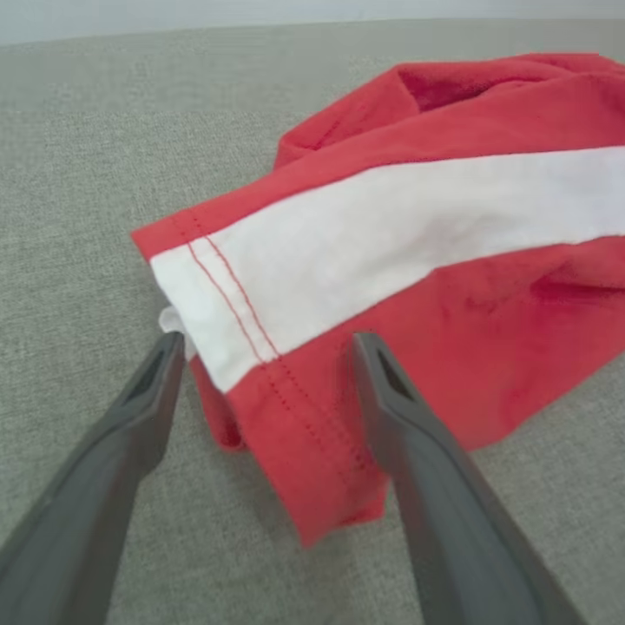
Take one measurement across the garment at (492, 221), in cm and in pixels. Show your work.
Actual span ≈ 13.0 cm
Opposite edges: (423, 63), (567, 389)
Span in the image = √((567 − 423)² + (389 − 63)²) = 356 px
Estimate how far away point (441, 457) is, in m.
0.069
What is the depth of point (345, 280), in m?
0.111
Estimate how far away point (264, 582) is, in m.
0.104
